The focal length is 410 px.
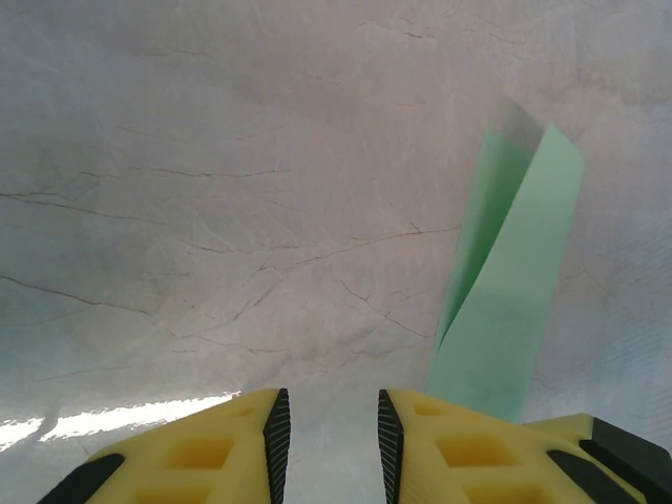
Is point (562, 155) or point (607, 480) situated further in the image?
point (562, 155)

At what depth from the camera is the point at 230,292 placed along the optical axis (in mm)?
135

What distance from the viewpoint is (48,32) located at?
0.324 feet

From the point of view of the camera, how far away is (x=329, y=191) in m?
0.152

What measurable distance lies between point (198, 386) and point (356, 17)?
5.49 inches

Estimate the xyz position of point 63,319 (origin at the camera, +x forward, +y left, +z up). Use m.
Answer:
(0.109, 0.071, -0.018)

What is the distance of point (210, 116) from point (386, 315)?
0.106 m

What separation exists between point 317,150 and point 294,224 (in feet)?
0.090

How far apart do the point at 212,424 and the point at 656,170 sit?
1.286 ft

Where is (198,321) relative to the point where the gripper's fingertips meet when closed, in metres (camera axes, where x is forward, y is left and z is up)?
(0.038, 0.042, 0.013)

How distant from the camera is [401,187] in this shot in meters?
0.172

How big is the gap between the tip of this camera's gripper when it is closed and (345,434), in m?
0.092

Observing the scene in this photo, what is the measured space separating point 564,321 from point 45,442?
0.285m

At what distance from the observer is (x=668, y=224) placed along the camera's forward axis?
1.180 ft

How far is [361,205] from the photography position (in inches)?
6.35

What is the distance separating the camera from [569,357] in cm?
28.6

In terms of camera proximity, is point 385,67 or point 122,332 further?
point 385,67

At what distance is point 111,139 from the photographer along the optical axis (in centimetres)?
11.0

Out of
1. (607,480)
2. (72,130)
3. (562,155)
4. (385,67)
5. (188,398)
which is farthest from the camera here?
(562,155)

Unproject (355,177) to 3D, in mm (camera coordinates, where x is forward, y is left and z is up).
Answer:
(158, -10, 29)

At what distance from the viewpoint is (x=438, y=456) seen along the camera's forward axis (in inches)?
2.42

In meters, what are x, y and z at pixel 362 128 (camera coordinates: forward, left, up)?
(0.156, -0.012, 0.047)

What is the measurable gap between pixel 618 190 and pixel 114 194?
1.058 ft

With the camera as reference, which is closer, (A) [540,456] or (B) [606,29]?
(A) [540,456]

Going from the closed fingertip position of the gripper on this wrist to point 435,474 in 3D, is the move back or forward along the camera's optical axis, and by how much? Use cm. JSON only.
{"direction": "back", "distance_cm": 3.6}

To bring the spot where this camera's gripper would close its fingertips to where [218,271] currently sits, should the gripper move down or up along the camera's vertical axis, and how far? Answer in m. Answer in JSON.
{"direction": "up", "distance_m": 0.029}

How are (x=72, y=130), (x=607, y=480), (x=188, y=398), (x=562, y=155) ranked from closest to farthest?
(x=607, y=480), (x=72, y=130), (x=188, y=398), (x=562, y=155)
